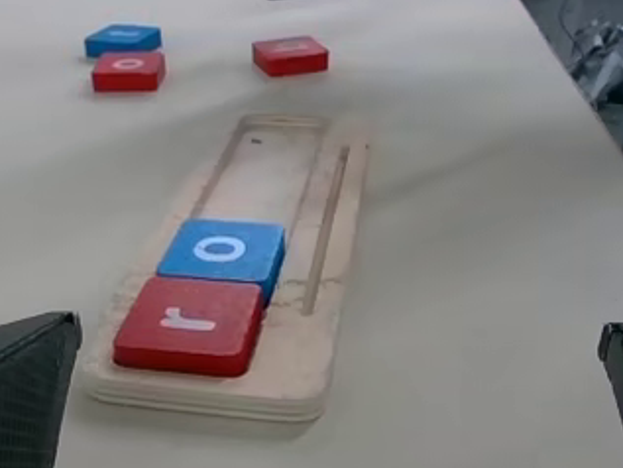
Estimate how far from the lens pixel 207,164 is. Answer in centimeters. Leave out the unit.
26.1
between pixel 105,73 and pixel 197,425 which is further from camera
pixel 105,73
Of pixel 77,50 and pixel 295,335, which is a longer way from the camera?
pixel 77,50
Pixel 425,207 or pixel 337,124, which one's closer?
pixel 425,207
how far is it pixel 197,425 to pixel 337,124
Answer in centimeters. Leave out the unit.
15.7
